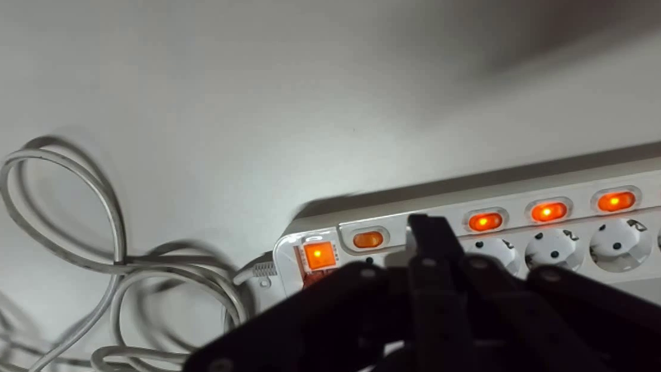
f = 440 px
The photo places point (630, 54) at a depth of 29.1 centimetres.
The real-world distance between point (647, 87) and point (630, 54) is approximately 2.6 centimetres.
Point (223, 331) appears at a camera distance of 40.8 centimetres.
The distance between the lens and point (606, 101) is 30.1 centimetres.
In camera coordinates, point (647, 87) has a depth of 29.4 centimetres.
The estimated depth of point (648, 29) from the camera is 28.5 centimetres.
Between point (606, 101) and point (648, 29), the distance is 5.1 centimetres.
